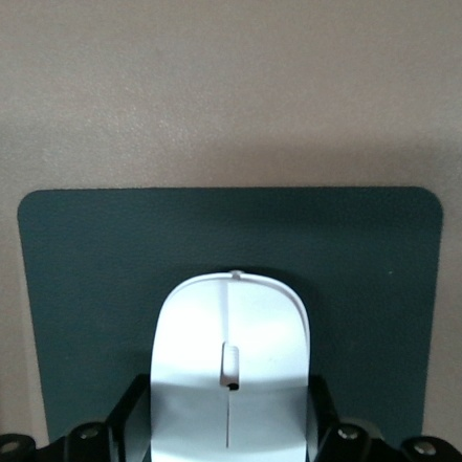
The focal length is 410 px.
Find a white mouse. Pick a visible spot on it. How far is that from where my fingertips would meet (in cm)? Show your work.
Where the fingertips would meet: pixel (229, 409), depth ≈ 16.4 cm
White mouse: pixel (232, 343), depth ≈ 13.6 cm
Ahead = object depth - fingertip depth = 13.6 - 16.4 = -2.8 cm
Right of the fingertips ≈ 0.3 cm
Down from the fingertips ≈ -3.3 cm
Total distance = √(ahead² + right² + down²) = √((-2.8)² + 0.3² + (-3.3)²) = 4.3 cm
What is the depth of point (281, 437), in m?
0.142
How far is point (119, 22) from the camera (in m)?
0.141
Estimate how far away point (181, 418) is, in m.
0.141
